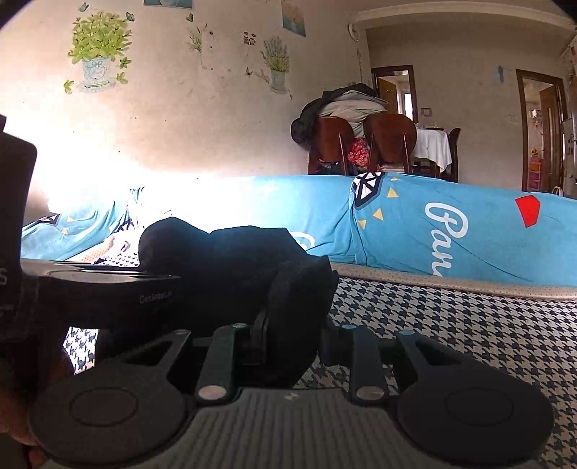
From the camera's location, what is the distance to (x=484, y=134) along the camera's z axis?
2765 mm

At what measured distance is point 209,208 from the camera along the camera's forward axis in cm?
62.6

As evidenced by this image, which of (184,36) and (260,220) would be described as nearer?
(260,220)

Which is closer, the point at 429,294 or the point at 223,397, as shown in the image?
the point at 223,397

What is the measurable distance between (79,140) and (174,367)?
1.175 metres

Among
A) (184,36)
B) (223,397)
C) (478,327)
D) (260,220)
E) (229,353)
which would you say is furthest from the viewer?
(184,36)

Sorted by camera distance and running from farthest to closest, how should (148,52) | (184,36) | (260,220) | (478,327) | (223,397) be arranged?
1. (184,36)
2. (148,52)
3. (260,220)
4. (478,327)
5. (223,397)

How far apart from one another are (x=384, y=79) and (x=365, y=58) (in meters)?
1.227

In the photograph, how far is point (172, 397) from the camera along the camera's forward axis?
0.052 metres

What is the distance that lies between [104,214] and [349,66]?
2698 mm

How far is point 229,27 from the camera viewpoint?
45.68 inches

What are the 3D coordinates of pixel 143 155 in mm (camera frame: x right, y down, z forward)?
(-657, -426, 1019)

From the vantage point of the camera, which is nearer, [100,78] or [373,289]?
[373,289]

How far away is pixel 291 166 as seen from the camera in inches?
72.44

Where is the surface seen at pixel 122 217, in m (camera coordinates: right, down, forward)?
(-0.511, -0.100, 0.697)

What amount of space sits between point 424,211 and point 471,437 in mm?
442

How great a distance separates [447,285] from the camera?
38.5 cm

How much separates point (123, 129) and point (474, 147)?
3969 millimetres

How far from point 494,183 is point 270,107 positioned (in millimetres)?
3271

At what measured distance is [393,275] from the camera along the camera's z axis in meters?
0.434

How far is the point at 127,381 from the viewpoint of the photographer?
0.177ft

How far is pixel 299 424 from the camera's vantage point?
4.7 centimetres

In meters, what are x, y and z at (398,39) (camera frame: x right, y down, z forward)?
(1.612, -3.163, 2.856)
